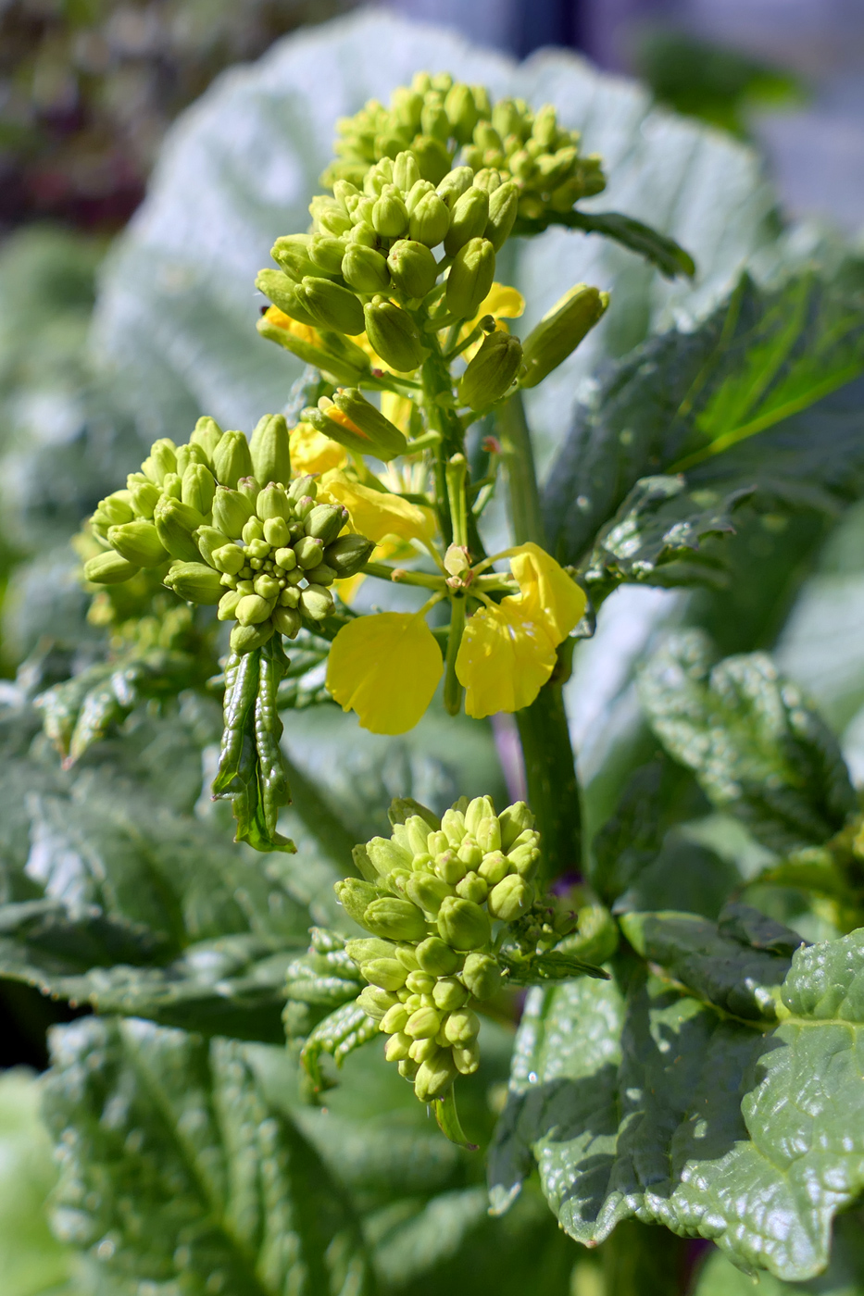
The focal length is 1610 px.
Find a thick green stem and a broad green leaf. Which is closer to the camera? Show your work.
Thick green stem: pixel (547, 702), depth ≈ 14.6 cm
Broad green leaf: pixel (749, 742), depth ≈ 17.4 cm
Compare the depths: 14.6 < 17.4
Answer: thick green stem
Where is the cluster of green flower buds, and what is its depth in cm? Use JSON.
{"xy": [437, 929], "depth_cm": 12.6}
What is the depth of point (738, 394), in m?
0.164
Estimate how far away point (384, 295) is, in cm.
12.7
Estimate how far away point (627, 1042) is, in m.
0.139
